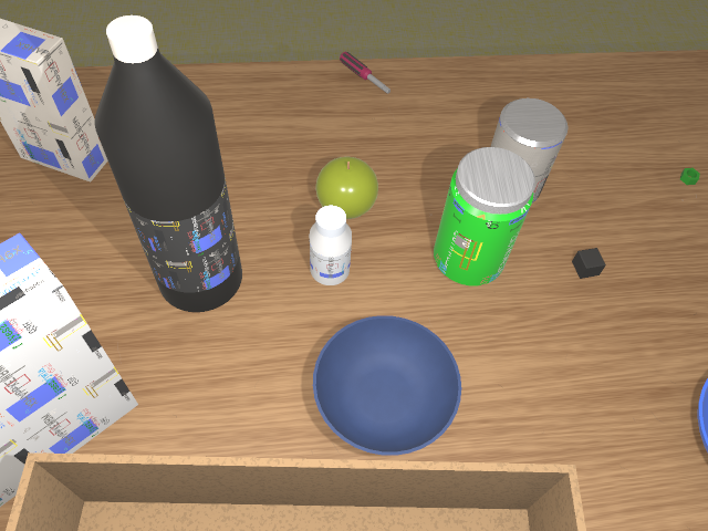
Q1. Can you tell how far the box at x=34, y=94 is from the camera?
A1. 0.66 m

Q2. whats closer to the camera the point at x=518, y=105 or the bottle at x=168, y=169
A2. the bottle at x=168, y=169

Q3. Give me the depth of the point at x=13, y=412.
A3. 0.49 m

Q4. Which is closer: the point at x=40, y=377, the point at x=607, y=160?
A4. the point at x=40, y=377

